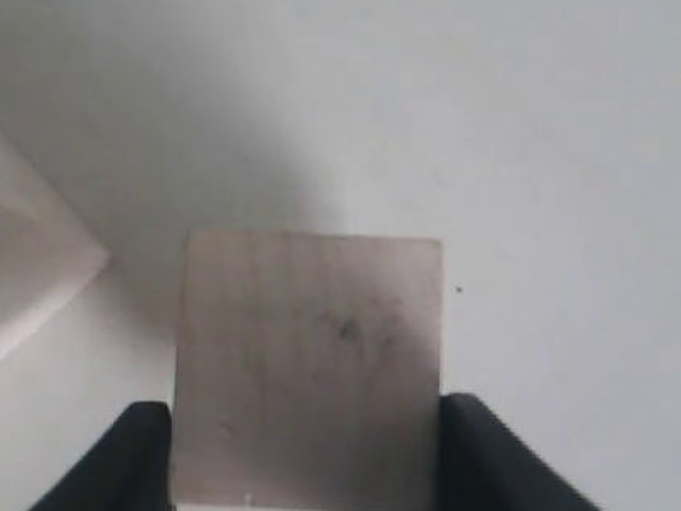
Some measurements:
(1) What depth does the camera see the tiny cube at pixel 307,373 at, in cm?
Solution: ~11 cm
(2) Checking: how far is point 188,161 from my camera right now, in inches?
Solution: ~7 in
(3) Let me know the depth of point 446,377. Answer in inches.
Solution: ~7 in
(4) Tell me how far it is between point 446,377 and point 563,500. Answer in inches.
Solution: ~3 in
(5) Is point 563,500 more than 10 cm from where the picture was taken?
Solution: nope
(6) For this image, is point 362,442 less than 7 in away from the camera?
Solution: yep
